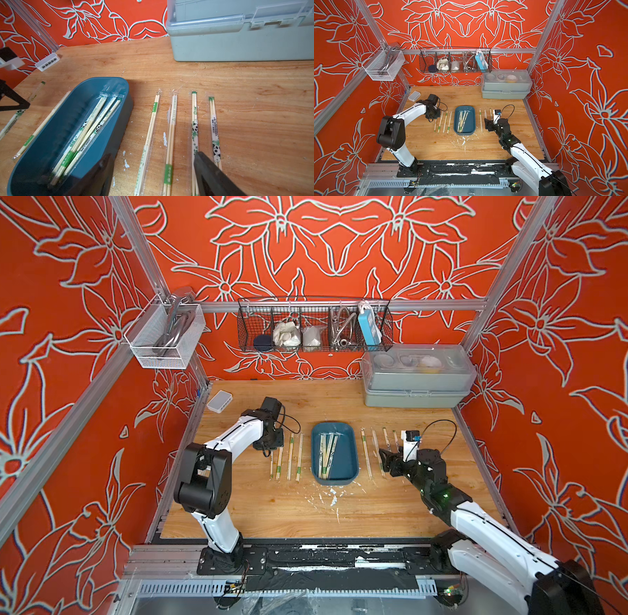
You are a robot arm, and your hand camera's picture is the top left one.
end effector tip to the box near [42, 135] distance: 27 cm
